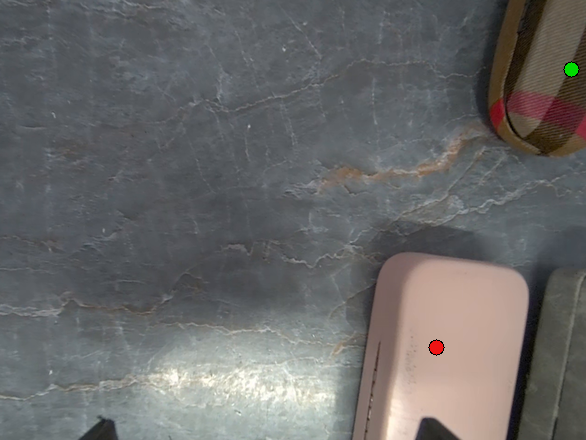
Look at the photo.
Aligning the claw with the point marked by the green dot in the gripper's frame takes 13.9 cm to the right and 9.7 cm up.
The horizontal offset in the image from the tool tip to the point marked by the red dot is 8.2 cm to the right.
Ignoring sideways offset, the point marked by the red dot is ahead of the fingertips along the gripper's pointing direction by 5.0 cm.
